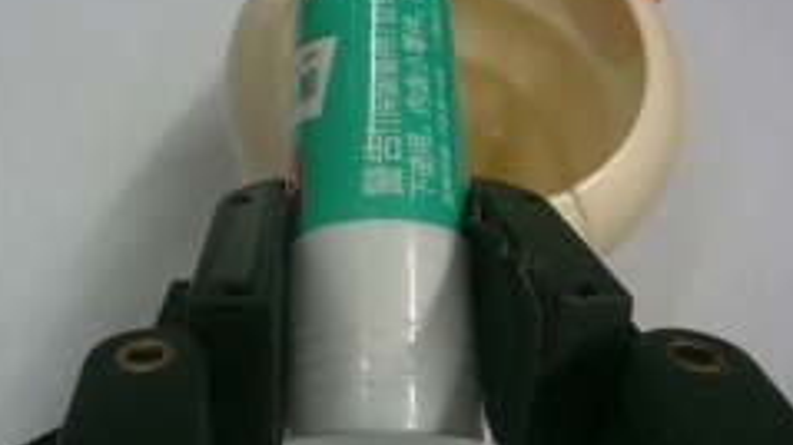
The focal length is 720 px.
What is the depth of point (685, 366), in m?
0.070
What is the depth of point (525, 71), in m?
0.206
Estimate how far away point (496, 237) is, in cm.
8.9
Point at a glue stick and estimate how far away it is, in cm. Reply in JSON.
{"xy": [383, 380], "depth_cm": 8.5}
